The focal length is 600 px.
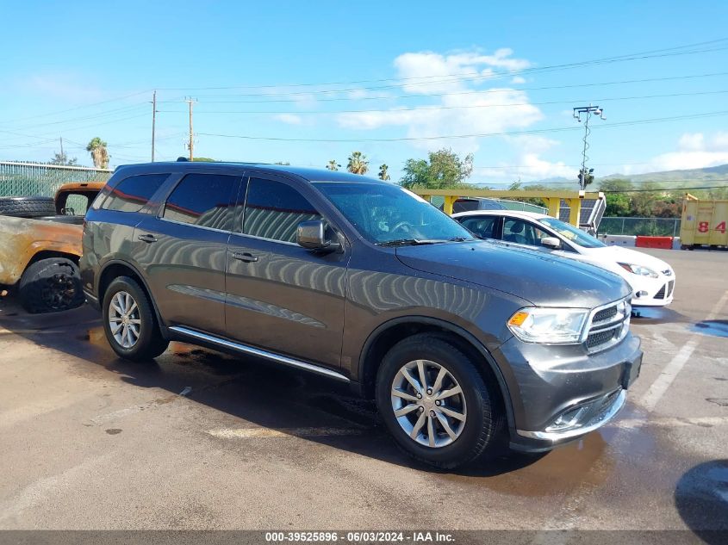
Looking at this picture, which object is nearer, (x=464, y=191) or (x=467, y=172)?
(x=464, y=191)

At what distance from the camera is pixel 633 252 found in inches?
376

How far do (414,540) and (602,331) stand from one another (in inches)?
66.4

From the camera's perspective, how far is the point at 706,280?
1459 cm

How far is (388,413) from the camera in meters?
3.84

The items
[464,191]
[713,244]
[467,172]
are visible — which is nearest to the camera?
[464,191]

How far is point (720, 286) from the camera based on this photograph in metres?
13.4

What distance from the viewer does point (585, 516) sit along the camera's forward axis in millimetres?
3221

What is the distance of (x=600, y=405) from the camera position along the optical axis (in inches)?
143

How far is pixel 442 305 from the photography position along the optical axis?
140 inches

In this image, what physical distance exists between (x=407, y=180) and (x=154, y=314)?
64.5 meters

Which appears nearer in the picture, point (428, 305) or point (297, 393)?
point (428, 305)

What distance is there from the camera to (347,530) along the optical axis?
3.01 m

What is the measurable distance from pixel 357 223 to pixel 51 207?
6.94 meters

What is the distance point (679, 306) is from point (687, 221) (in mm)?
22222

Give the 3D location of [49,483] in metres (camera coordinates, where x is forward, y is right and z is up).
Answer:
(3.41, -1.78, -1.19)

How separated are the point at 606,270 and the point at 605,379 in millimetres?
981

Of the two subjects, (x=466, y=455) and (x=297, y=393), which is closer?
(x=466, y=455)

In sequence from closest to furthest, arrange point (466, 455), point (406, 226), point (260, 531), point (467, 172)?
point (260, 531), point (466, 455), point (406, 226), point (467, 172)

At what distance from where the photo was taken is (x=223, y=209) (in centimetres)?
492

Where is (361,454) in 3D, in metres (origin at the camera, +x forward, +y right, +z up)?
(3.92, -0.02, -1.18)

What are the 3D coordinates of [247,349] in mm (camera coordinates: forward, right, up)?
(4637, -895, -590)

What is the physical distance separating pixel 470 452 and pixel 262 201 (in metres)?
2.45
